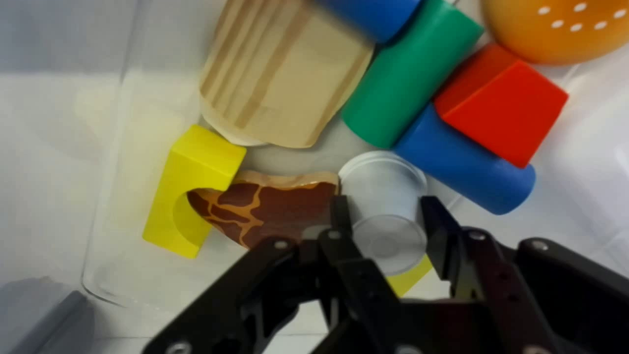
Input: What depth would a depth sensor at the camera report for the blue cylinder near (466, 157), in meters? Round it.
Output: 0.15m
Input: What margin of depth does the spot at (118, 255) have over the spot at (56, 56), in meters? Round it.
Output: 0.07m
